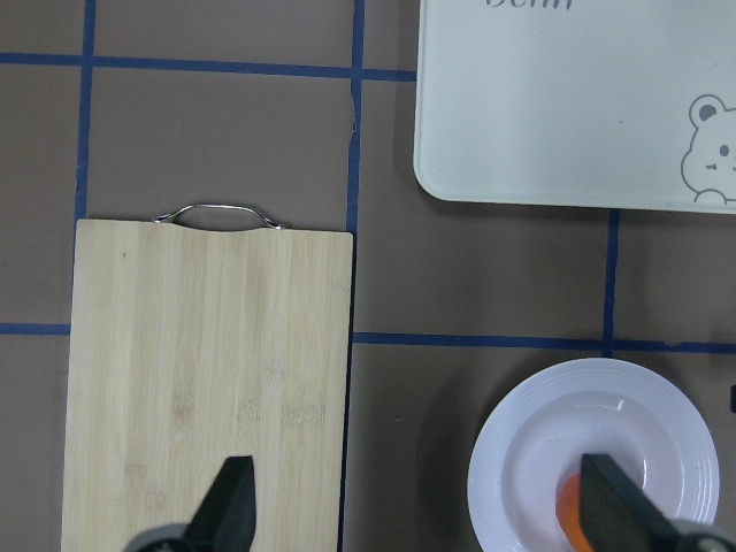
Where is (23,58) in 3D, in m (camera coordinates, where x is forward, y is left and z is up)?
(0.470, 0.308, 0.195)

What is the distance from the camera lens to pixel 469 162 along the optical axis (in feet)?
1.580

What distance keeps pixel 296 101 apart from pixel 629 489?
0.431 m

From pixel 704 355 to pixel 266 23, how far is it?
50.7cm

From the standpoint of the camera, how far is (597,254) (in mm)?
492

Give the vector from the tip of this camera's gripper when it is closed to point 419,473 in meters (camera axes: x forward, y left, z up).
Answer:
(0.329, -0.032, -0.122)

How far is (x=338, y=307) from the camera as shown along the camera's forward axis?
0.480 m

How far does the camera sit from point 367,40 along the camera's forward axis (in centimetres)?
48.2

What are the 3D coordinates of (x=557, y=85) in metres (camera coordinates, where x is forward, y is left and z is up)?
(0.484, -0.169, 0.175)

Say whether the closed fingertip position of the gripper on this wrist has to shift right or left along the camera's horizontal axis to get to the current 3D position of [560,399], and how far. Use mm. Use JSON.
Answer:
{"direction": "right", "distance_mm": 153}

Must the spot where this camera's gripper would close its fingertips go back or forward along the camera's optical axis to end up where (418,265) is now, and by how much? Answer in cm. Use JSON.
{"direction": "forward", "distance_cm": 32.6}

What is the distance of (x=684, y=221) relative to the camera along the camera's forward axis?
1.624 ft

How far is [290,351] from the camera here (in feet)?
1.570

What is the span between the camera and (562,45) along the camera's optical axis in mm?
484

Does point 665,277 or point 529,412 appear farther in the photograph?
point 665,277

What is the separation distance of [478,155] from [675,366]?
27.0 cm

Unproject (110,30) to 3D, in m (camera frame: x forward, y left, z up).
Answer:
(0.473, 0.231, 0.221)

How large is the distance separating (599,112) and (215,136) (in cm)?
34.9

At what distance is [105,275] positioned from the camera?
1.546ft

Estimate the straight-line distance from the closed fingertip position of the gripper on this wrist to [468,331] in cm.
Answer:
33.8

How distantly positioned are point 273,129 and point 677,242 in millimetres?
387

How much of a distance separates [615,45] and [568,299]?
0.236 metres

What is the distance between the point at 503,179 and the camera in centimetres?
48.3
